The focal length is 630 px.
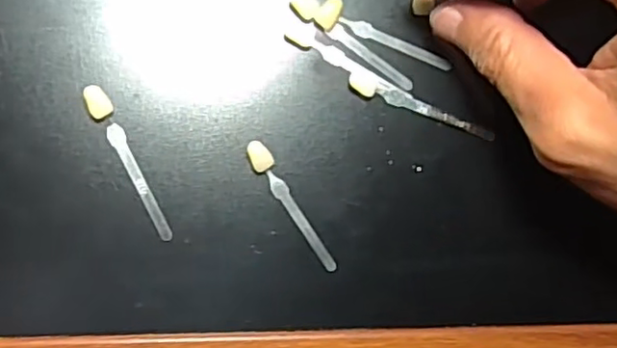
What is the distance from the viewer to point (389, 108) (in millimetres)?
244

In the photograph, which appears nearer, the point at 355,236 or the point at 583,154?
the point at 583,154

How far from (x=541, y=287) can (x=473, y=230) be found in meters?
0.04

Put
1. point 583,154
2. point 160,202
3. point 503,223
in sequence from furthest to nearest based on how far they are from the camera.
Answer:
1. point 503,223
2. point 160,202
3. point 583,154

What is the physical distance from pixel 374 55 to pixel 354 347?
11.0cm

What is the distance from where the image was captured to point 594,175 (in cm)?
19.3

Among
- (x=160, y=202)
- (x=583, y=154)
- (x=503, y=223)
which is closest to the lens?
(x=583, y=154)

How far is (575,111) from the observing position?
0.623 ft

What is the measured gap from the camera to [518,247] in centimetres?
25.6

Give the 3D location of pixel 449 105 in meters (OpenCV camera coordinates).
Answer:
(0.054, -0.026, 0.248)

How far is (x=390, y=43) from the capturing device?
0.25 metres

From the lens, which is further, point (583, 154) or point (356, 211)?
point (356, 211)

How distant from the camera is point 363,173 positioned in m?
0.24

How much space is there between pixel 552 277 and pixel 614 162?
85 mm

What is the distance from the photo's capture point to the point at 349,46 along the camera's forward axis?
240 millimetres

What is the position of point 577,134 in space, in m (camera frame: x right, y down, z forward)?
(0.076, -0.011, 0.189)

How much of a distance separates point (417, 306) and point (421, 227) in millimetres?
31

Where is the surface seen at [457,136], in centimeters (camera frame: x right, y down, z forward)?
(5.7, -1.4, 24.9)

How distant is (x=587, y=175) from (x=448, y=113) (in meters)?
0.07

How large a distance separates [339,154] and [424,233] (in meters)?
0.05

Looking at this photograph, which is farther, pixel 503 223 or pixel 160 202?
pixel 503 223

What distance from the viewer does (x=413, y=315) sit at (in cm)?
25.2

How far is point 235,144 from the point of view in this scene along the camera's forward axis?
0.23 metres
